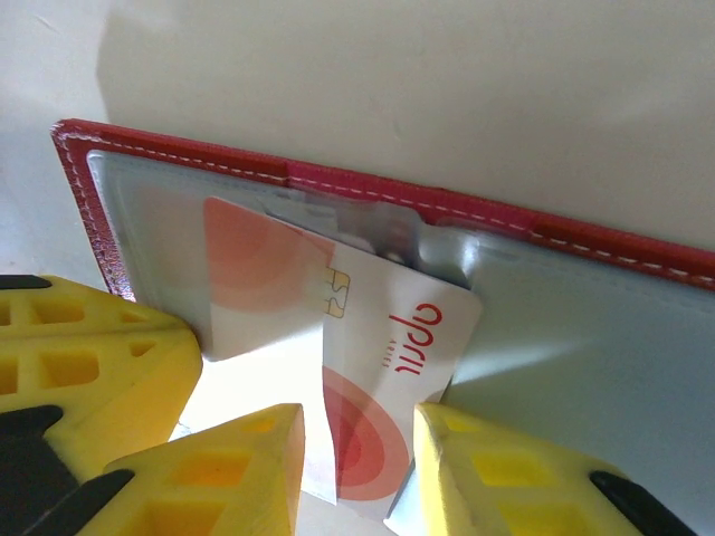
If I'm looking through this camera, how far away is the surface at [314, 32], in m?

0.066m or so.

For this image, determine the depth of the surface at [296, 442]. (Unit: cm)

Roughly 8.4cm.

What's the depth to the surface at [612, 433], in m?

About 0.075m from the camera.

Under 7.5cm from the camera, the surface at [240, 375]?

no

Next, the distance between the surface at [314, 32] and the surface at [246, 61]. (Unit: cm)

1.4cm or so.

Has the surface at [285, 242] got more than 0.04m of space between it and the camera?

yes

